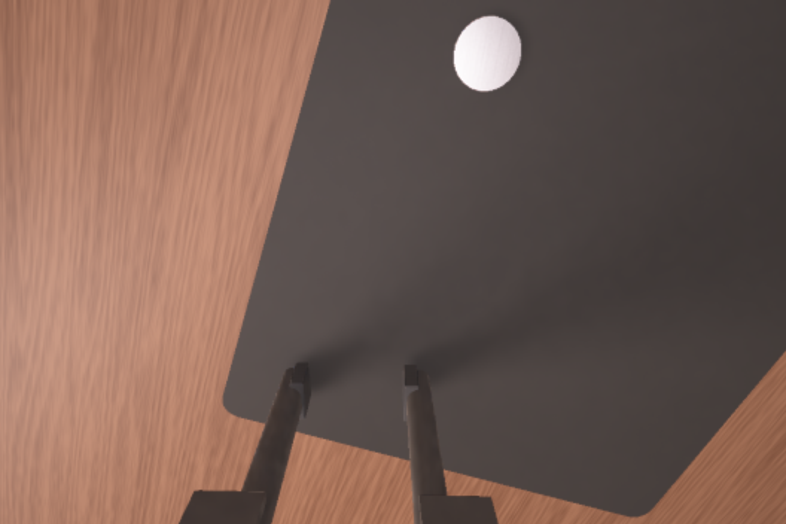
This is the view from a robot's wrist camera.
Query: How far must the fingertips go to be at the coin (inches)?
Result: 5.2 in.
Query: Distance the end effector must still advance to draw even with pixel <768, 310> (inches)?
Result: 0.3 in.
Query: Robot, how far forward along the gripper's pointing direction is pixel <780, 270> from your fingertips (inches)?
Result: 0.3 in.
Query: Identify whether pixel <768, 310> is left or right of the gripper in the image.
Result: Right.
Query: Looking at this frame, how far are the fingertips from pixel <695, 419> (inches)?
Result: 6.2 in.
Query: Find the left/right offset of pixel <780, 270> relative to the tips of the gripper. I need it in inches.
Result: Right by 6.5 in.
